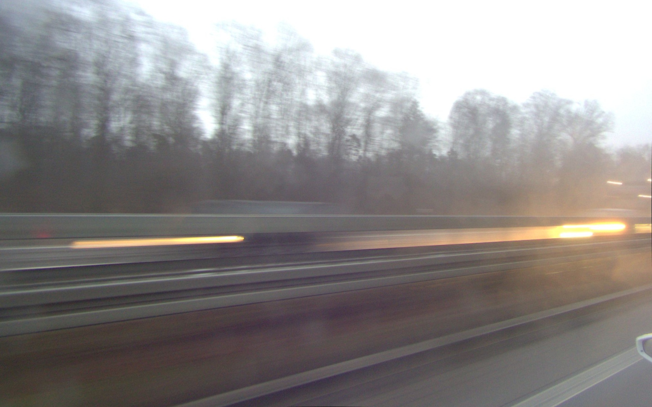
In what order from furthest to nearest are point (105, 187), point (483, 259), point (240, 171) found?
point (240, 171) → point (483, 259) → point (105, 187)

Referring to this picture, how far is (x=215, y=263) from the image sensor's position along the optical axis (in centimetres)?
375

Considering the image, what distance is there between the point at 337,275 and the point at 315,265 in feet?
1.06

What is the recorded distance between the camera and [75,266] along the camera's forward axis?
10.3 ft

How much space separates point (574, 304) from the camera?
497 centimetres

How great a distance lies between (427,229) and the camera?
4.83 m

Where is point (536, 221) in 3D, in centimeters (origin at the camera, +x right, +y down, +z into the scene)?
(387, 28, 622)

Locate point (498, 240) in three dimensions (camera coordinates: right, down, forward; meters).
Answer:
(2.83, 0.56, 5.57)

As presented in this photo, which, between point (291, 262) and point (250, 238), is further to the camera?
point (291, 262)

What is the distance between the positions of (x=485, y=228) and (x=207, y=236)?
446cm

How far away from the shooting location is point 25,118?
30.0 metres

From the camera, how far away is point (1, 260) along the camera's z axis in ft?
8.42

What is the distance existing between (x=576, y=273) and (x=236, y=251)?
7.04m

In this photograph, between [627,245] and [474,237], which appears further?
[627,245]

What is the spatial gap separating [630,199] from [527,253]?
102ft

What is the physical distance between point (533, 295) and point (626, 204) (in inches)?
1249

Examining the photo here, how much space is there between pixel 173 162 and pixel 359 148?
2755 cm

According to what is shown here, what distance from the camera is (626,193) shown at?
27934 mm

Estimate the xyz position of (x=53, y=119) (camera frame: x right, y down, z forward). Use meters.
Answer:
(-24.99, -7.57, 30.34)

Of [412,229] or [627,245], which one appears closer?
[412,229]

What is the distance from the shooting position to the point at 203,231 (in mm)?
3221

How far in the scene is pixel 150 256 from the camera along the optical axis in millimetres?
3283

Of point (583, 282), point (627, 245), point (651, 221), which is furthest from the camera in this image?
point (651, 221)
